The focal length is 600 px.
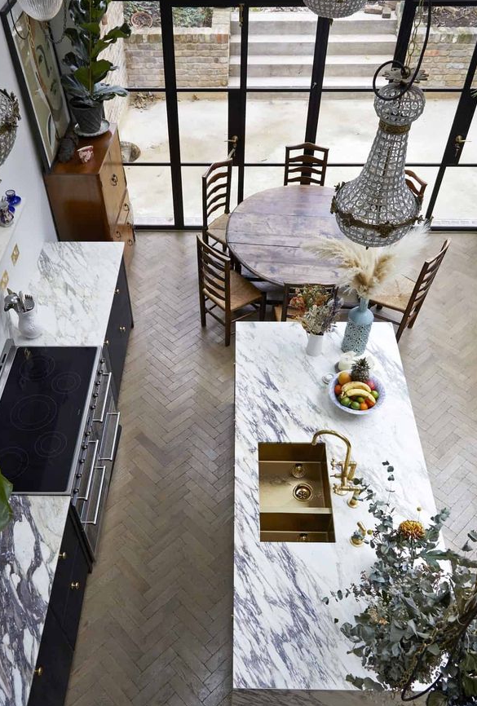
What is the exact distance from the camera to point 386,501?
3.16 m

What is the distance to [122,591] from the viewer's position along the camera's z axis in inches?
147

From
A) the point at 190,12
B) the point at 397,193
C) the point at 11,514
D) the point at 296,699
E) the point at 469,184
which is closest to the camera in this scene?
the point at 11,514

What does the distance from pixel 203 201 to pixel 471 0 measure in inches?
108

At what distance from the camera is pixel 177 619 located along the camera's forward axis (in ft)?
11.9

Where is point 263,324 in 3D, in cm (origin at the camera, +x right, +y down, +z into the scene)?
(17, -20, 417)

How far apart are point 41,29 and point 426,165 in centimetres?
369

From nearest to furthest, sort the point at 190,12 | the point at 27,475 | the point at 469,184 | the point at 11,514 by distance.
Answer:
the point at 11,514 < the point at 27,475 < the point at 190,12 < the point at 469,184

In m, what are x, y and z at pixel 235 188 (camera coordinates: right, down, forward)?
(-0.03, -1.69, 6.26)

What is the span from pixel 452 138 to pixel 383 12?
1318 mm

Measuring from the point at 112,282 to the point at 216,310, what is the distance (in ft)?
4.30

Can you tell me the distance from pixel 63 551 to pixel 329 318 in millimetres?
2030

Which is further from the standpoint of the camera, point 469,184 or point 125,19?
point 469,184

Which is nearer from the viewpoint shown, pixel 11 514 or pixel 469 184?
pixel 11 514

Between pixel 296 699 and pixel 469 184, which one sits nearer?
pixel 296 699

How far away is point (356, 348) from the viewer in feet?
12.8

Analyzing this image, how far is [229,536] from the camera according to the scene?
13.1ft

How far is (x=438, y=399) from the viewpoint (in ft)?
15.9

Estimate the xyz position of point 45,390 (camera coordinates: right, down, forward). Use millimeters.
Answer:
(-1181, 233, 3664)

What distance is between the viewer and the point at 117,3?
16.7 feet

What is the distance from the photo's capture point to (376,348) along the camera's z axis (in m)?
4.04

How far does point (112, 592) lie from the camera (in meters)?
3.73

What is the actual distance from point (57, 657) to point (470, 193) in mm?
5622
